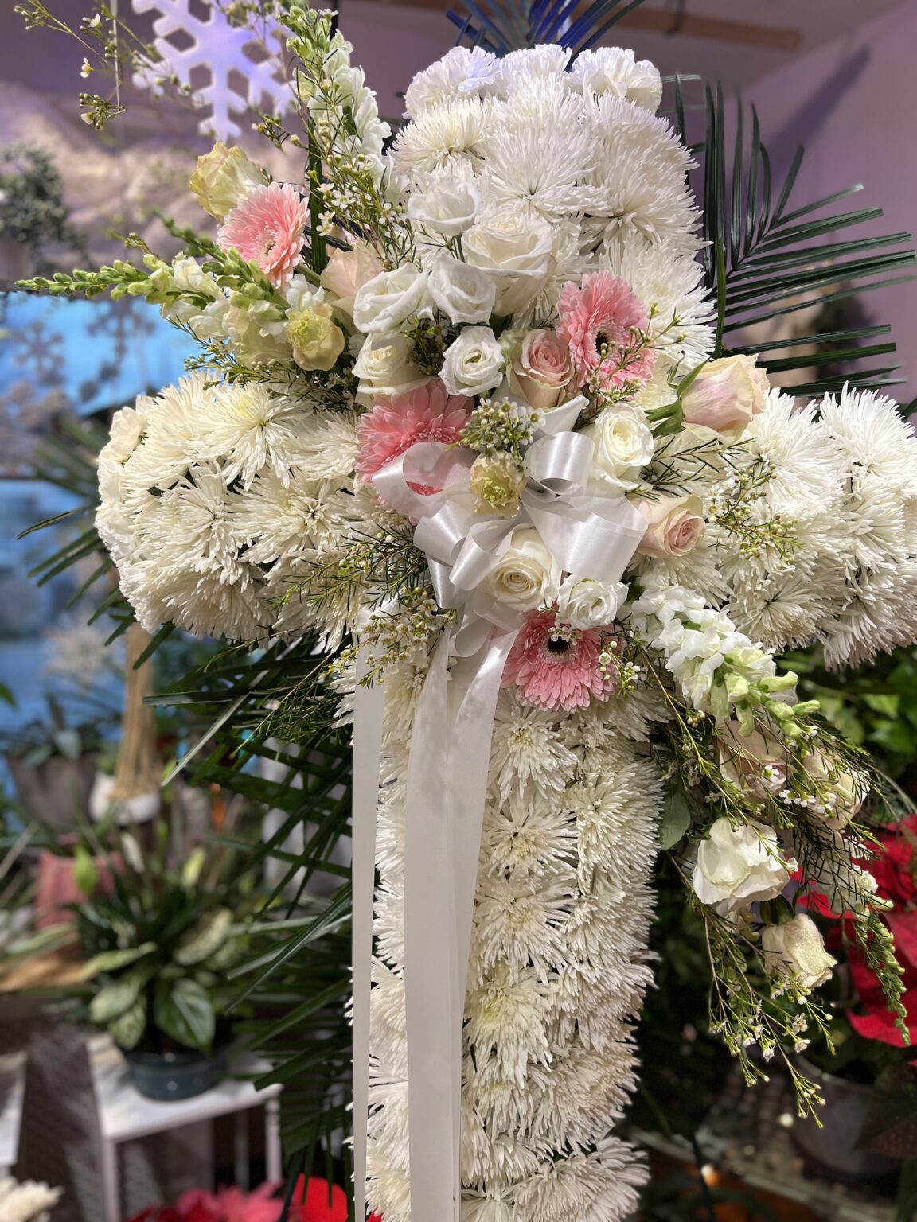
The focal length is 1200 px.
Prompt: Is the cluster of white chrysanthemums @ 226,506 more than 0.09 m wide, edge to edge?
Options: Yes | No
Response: Yes

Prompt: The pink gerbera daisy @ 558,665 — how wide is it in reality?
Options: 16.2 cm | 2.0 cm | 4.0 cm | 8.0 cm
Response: 8.0 cm

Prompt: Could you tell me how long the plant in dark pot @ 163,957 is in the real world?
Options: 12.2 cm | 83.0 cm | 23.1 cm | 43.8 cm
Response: 43.8 cm

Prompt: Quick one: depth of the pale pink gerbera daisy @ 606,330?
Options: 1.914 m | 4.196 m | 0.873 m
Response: 0.873 m

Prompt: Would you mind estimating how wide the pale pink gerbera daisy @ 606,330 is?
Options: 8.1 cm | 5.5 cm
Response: 8.1 cm

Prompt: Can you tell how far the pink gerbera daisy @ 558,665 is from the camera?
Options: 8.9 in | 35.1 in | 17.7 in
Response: 35.1 in

